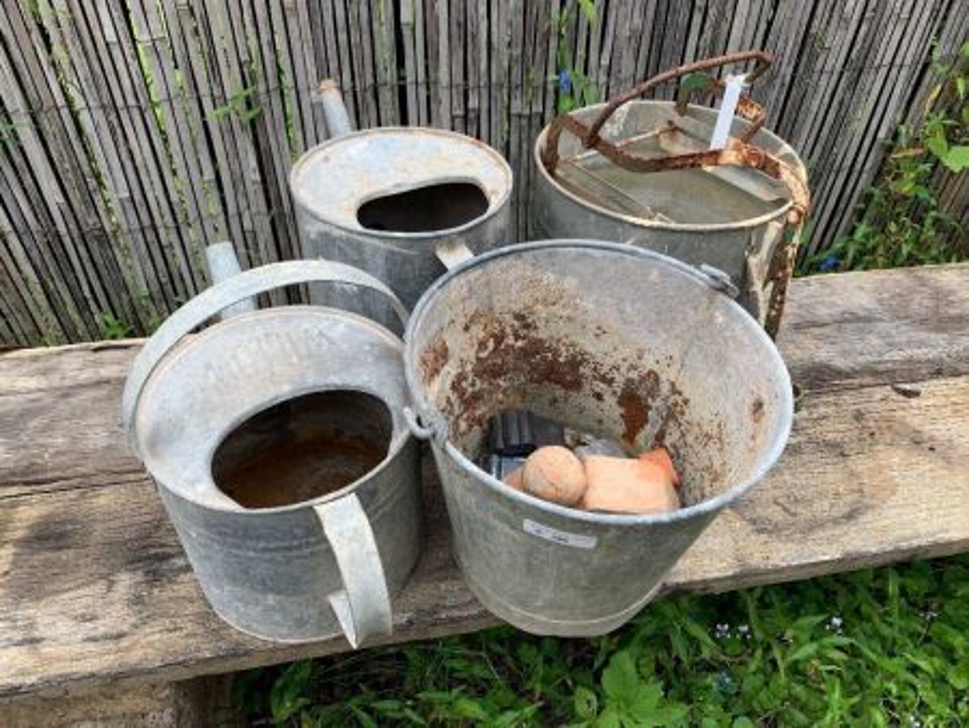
**Question:** Give me the longest visible dimension of the metal bucket rim at (608, 515).
A: 0.30 meters
B: 0.16 meters
**Answer:** A: 0.30 meters

**Question:** Find the distance between the metal bucket rim at (608, 515) and the watering can handle at (227, 300).
A: 0.35 meters
B: 0.51 meters
**Answer:** A: 0.35 meters

**Question:** Estimate depth: the metal bucket rim at (608, 515).
A: 0.83 meters
B: 0.27 meters
C: 0.47 meters
**Answer:** A: 0.83 meters

